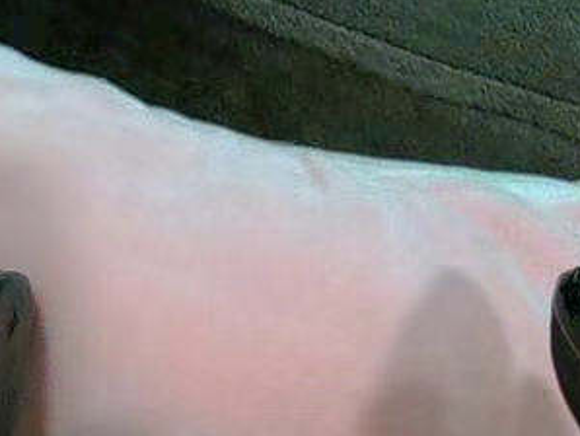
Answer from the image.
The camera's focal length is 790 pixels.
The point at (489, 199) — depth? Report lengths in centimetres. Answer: 14.8
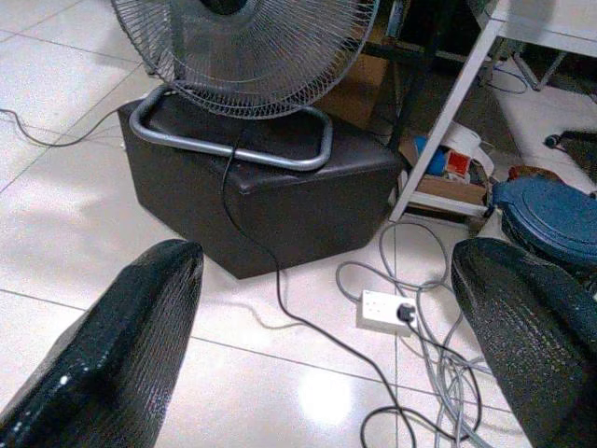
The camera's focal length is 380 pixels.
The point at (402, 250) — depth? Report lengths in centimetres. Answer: 111.3
